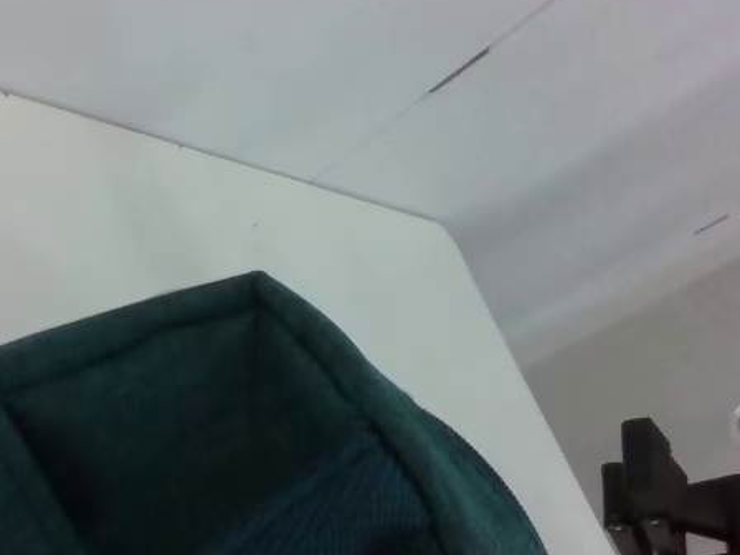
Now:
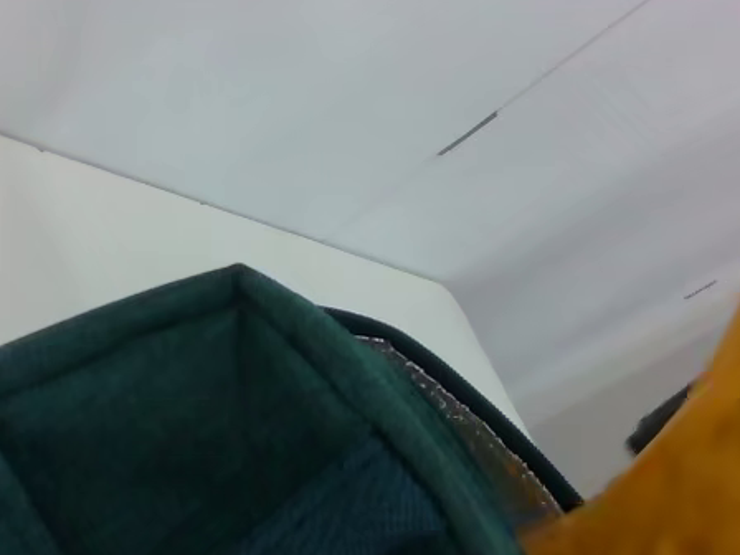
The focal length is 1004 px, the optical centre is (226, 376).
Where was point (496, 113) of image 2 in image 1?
[487, 49]
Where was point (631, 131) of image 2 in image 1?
[633, 66]
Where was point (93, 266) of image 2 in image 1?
[60, 216]
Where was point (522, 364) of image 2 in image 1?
[525, 301]
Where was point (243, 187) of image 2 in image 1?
[223, 129]
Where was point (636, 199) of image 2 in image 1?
[640, 135]
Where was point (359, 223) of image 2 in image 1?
[347, 164]
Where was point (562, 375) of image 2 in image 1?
[566, 312]
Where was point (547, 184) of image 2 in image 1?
[545, 121]
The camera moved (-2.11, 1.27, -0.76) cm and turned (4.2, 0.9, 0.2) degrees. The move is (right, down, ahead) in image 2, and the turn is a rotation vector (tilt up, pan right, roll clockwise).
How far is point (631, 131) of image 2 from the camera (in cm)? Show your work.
Same point in image 1: (633, 66)
Lens distortion: small
Without the rotation = (633, 66) rotated by (-4.2, -0.9, -0.2) degrees = (606, 145)
Shift in x = 606 - 631 = -25 px
Pixels from centre = 606 - 226 = 380 px
Depth = (focal length * move right - pixels from centre * move ahead) / shift = (1004 * (-2.11) - 380 * (-0.76)) / (-25) = (-2118.44 - (-288.8)) / (-25) = -1829.64 / (-25) = 73.2 cm
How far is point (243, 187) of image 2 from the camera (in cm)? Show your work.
Same point in image 1: (223, 129)
Lens distortion: small
Without the rotation = (223, 129) rotated by (-4.2, -0.9, -0.2) degrees = (207, 206)
Shift in x = 207 - 243 = -36 px
Pixels from centre = 207 - 226 = -19 px
Depth = (focal length * move right - pixels from centre * move ahead) / shift = (1004 * (-2.11) - (-19) * (-0.76)) / (-36) = (-2118.44 - 14.44) / (-36) = -2132.88 / (-36) = 59.2 cm
